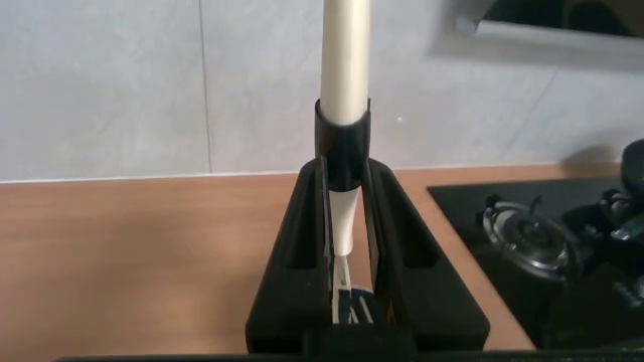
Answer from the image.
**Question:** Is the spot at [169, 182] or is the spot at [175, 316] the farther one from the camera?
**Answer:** The spot at [169, 182]

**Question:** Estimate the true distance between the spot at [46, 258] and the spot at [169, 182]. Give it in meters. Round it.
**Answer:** 0.24 meters

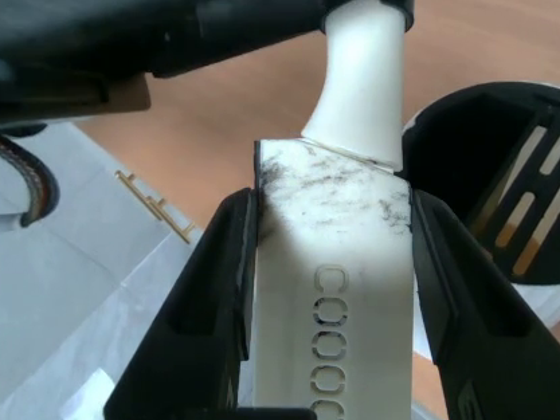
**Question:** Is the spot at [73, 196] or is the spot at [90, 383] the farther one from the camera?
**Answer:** The spot at [90, 383]

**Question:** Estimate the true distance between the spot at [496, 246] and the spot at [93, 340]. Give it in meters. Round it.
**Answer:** 1.40 meters

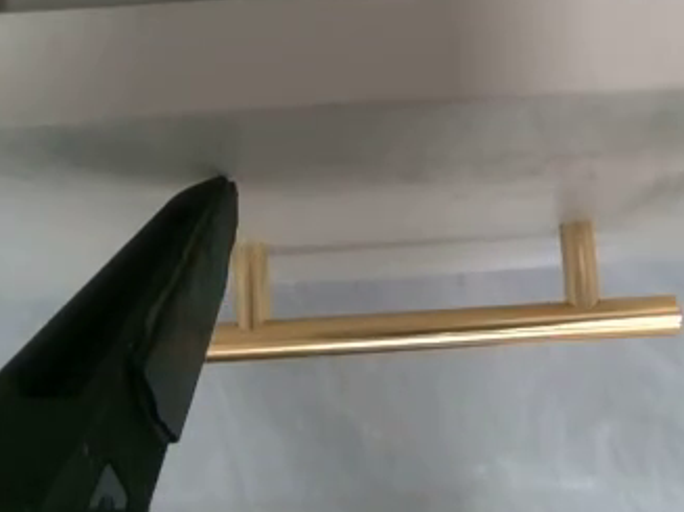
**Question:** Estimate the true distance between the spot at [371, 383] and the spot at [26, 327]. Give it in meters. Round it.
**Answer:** 0.36 meters

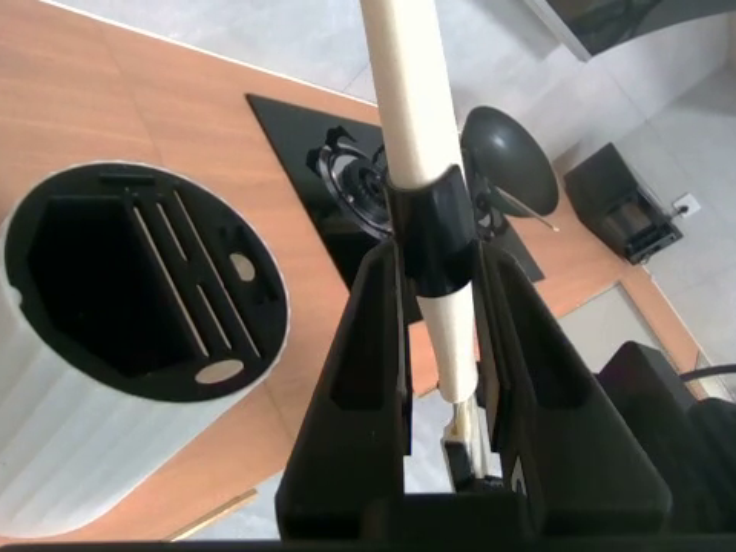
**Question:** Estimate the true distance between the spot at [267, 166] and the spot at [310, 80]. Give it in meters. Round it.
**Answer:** 0.26 meters

